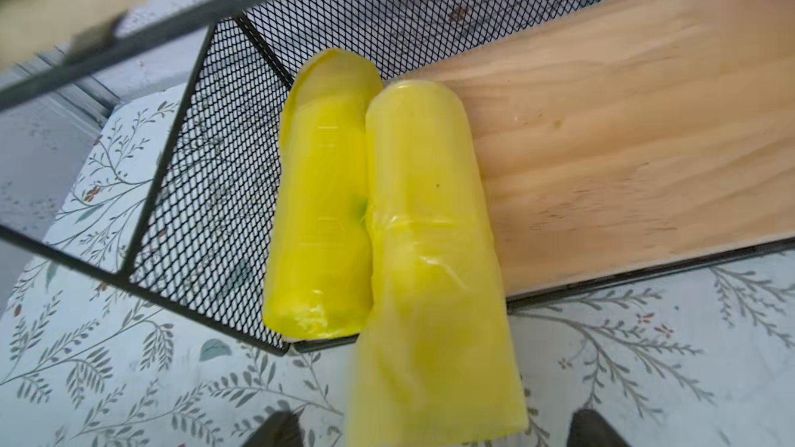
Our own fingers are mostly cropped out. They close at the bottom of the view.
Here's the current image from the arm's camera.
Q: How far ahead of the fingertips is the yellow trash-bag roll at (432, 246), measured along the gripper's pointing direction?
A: approximately 2.1 inches
